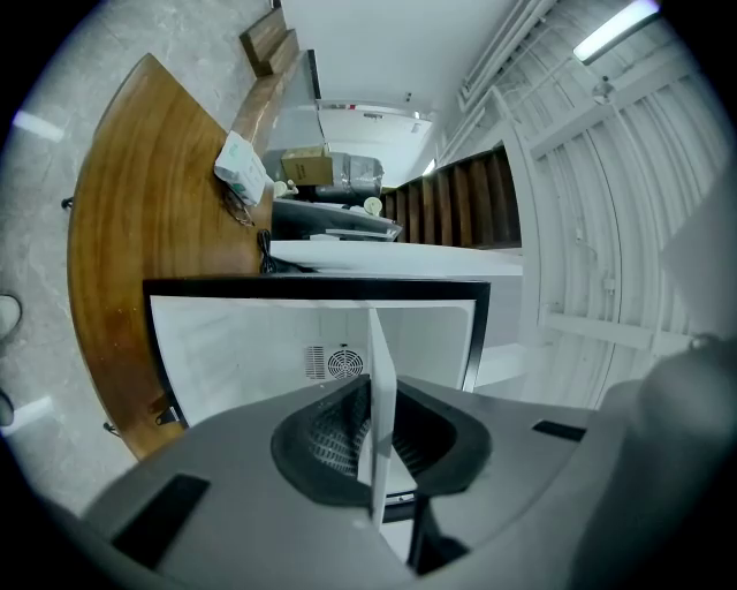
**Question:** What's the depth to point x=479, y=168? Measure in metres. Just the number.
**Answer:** 1.78

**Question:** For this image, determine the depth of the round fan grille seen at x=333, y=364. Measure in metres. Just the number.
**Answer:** 0.39

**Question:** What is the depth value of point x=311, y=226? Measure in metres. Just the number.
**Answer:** 1.49

